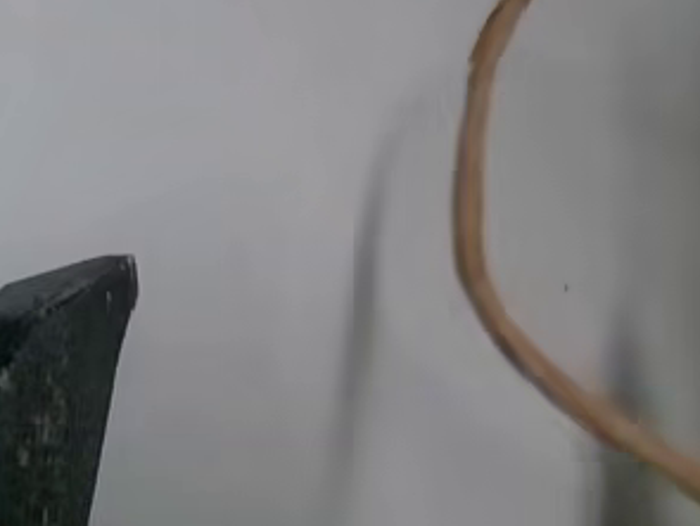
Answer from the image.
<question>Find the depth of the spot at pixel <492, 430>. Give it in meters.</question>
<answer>about 0.122 m</answer>
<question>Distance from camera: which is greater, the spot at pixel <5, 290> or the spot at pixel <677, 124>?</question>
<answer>the spot at pixel <677, 124></answer>
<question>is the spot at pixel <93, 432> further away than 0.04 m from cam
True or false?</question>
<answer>true</answer>
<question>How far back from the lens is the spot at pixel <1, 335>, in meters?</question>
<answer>about 0.073 m</answer>
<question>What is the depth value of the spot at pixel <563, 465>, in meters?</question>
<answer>about 0.123 m</answer>
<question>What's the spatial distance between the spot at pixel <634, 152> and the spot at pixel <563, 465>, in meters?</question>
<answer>about 0.050 m</answer>
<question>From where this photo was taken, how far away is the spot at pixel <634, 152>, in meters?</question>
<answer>about 0.143 m</answer>
